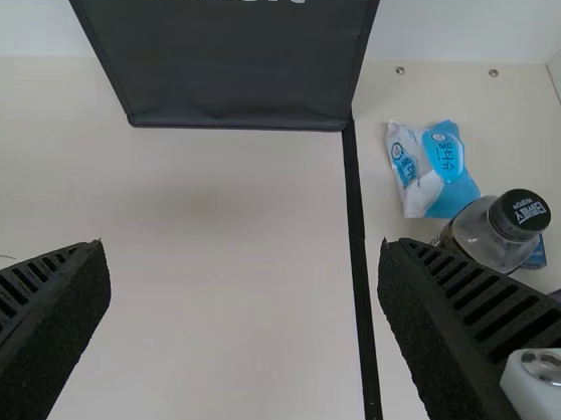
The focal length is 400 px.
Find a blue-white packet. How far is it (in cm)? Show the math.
Location: (435, 183)
Edge pixels: (395, 176), (463, 159)
Span in the image = √((463 - 395)² + (176 - 159)²) = 70 px
Physical span ≈ 7.9 cm
Depth = focal length × physical span / span in the image = 400 × 7.9 / 70 = 45.1 cm
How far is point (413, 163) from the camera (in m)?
0.47
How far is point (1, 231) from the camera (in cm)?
47.1
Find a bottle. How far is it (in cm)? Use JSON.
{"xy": [496, 231], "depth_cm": 31.8}
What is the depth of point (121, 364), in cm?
41.0
